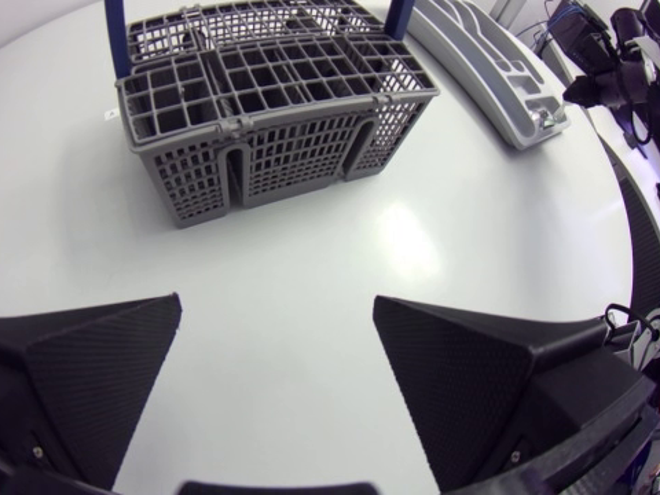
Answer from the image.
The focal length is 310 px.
The spot at (50, 127) lies at roughly twenty-three centimetres from the camera.
For the spot at (400, 355) versus the spot at (307, 15), the deeper object is the spot at (307, 15).
From the camera's viewpoint, the farther of the spot at (114, 358) and the spot at (437, 242) is the spot at (437, 242).
A straight line from the spot at (307, 15) to the spot at (437, 242) would be twenty-four centimetres long.
The camera sees the spot at (396, 182) at a depth of thirty-one centimetres.
The spot at (162, 77) sits fifteen centimetres from the camera.
